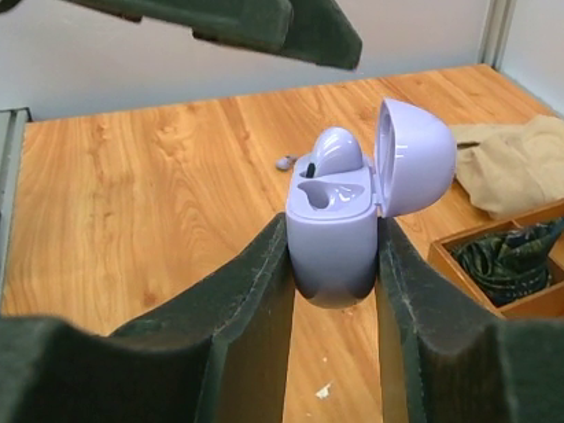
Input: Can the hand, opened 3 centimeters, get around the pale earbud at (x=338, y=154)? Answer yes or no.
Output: Yes.
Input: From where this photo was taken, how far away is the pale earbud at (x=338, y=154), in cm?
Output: Approximately 13 centimeters.
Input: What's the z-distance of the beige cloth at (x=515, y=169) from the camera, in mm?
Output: Approximately 569 millimeters.
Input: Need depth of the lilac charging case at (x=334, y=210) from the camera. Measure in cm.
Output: Approximately 12 centimeters.
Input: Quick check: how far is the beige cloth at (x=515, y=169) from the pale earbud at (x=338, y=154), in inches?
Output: Approximately 18 inches.
